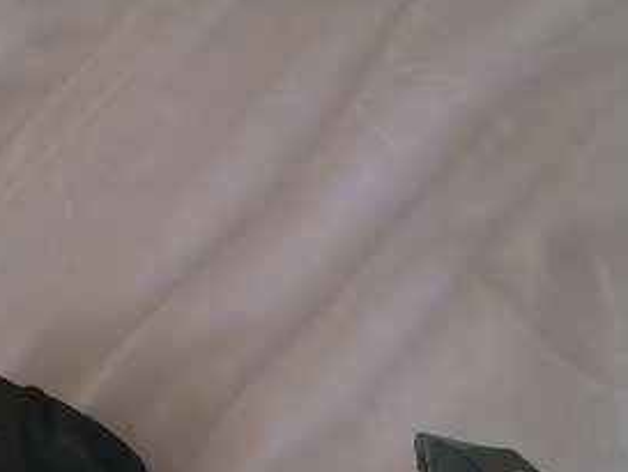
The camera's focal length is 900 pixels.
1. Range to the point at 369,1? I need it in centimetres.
The point at 369,1 sits about 42.2cm away.
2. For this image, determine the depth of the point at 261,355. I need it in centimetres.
Approximately 30.9cm.
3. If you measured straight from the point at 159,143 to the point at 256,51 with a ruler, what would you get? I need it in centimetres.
Approximately 6.5cm.
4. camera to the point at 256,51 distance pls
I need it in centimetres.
It's about 43.8cm away.
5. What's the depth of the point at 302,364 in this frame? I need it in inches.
11.8in or so.
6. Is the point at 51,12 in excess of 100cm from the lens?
no
